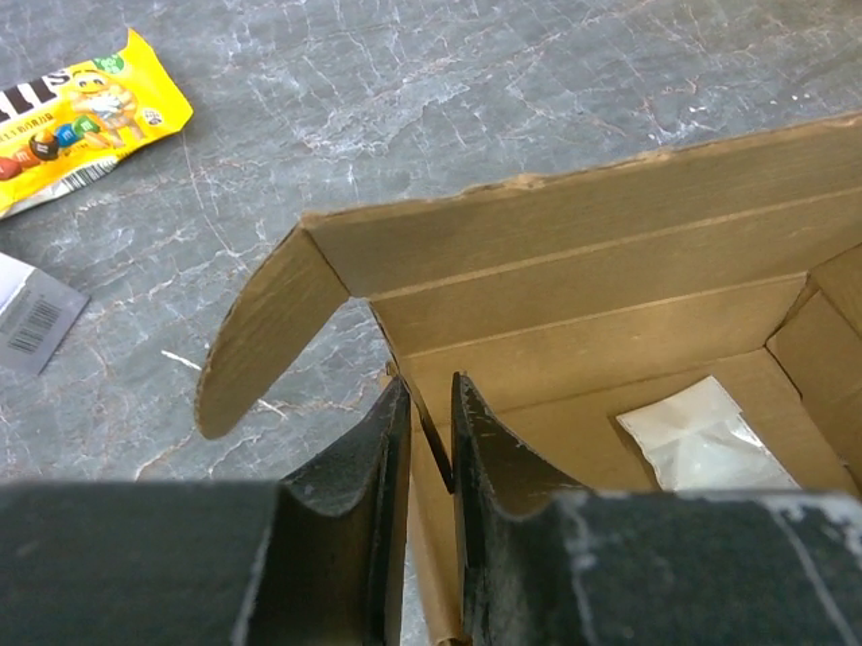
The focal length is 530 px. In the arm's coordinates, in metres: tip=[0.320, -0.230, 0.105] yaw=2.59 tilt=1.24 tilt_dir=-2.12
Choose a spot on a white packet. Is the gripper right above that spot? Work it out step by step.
White packet: at (695, 438)
Where the gripper would land: (432, 443)
Gap right in the image ≈ 0.114 m
Gap up in the image ≈ 0.000 m
Image right, in the arm's axes = (cos(yaw), sin(yaw)) = (cos(2.59), sin(2.59)) = (-0.852, 0.524)
Image up, in the arm's axes = (-sin(yaw), cos(yaw)) = (-0.524, -0.852)
Move = gap right · image right + gap up · image up = 0.114 · (-0.852, 0.524) + 0.000 · (-0.524, -0.852) = (-0.097, 0.060) m
New position = tip + move = (0.320, -0.230) + (-0.097, 0.060) = (0.223, -0.170) m
Length of the move = √((-0.097)² + 0.060²) = 0.114 m
Lined up (within 0.02 m)? 0.114 ≥ 0.02, so no
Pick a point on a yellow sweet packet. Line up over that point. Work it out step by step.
Yellow sweet packet: at (70, 121)
Where the gripper would land: (432, 443)
Gap right in the image ≈ -0.180 m
Gap up in the image ≈ 0.153 m
Image right, in the arm's axes = (cos(yaw), sin(yaw)) = (cos(2.59), sin(2.59)) = (-0.852, 0.524)
Image up, in the arm's axes = (-sin(yaw), cos(yaw)) = (-0.524, -0.852)
Move = gap right · image right + gap up · image up = -0.180 · (-0.852, 0.524) + 0.153 · (-0.524, -0.852) = (0.073, -0.225) m
New position = tip + move = (0.320, -0.230) + (0.073, -0.225) = (0.393, -0.455) m
Length of the move = √(0.073² + (-0.225)²) = 0.237 m
Already lined up (within 0.02 m)? 0.237 ≥ 0.02, so no
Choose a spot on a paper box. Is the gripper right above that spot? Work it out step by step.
Paper box: at (41, 308)
Where the gripper would land: (432, 443)
Gap right in the image ≈ -0.174 m
Gap up in the image ≈ 0.055 m
Image right, in the arm's axes = (cos(yaw), sin(yaw)) = (cos(2.59), sin(2.59)) = (-0.852, 0.524)
Image up, in the arm's axes = (-sin(yaw), cos(yaw)) = (-0.524, -0.852)
Move = gap right · image right + gap up · image up = -0.174 · (-0.852, 0.524) + 0.055 · (-0.524, -0.852) = (0.119, -0.138) m
New position = tip + move = (0.320, -0.230) + (0.119, -0.138) = (0.439, -0.368) m
Length of the move = √(0.119² + (-0.138)²) = 0.182 m
Lined up (within 0.02 m)? 0.182 ≥ 0.02, so no
